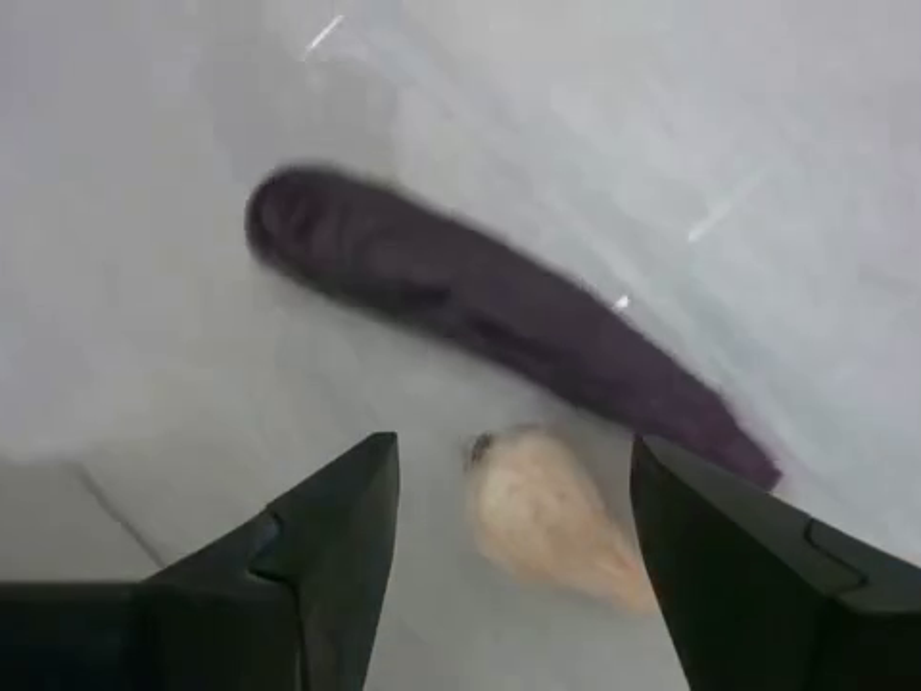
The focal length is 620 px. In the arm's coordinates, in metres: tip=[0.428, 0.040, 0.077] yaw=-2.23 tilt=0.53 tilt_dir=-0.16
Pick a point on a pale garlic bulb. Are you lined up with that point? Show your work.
Pale garlic bulb: at (547, 519)
Going straight down, the gripper lands at: (558, 443)
Gap right in the picture ~ -0.002 m
Gap up in the picture ~ -0.018 m
Picture right, in the arm's axes = (cos(yaw), sin(yaw)) = (cos(-2.23), sin(-2.23)) = (-0.612, -0.790)
Picture up, in the arm's axes = (-sin(yaw), cos(yaw)) = (0.790, -0.612)
Move = gap right * picture right + gap up * picture up = -0.002 * (-0.612, -0.790) + (-0.018) * (0.790, -0.612) = (-0.013, 0.013) m
Goal = tip + move = (0.428, 0.040) + (-0.013, 0.013) = (0.415, 0.053) m
Distance to move = sqrt((-0.013)**2 + 0.013**2) = 0.018 m
Lined up (within 0.02 m)? 0.018 < 0.02, so yes
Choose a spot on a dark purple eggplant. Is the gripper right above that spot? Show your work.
Dark purple eggplant: at (497, 317)
Going straight down, the gripper lands at: (558, 443)
Gap right in the picture ~ -0.015 m
Gap up in the picture ~ 0.033 m
Picture right, in the arm's axes = (cos(yaw), sin(yaw)) = (cos(-2.23), sin(-2.23)) = (-0.612, -0.790)
Picture up, in the arm's axes = (-sin(yaw), cos(yaw)) = (0.790, -0.612)
Move = gap right * picture right + gap up * picture up = -0.015 * (-0.612, -0.790) + 0.033 * (0.790, -0.612) = (0.035, -0.008) m
Goal = tip + move = (0.428, 0.040) + (0.035, -0.008) = (0.463, 0.032) m
Distance to move = sqrt(0.035**2 + (-0.008)**2) = 0.036 m
Lined up (within 0.02 m)? 0.036 >= 0.02, so no
